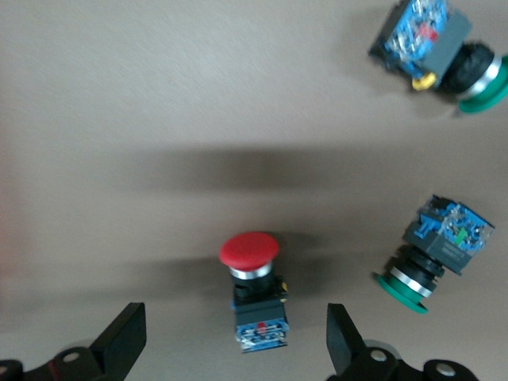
Question: 1.6 cm wide hole, the red-capped button seen at <248, 252> pass or not
Write 1 for yes and 0 for no.
Answer: 0

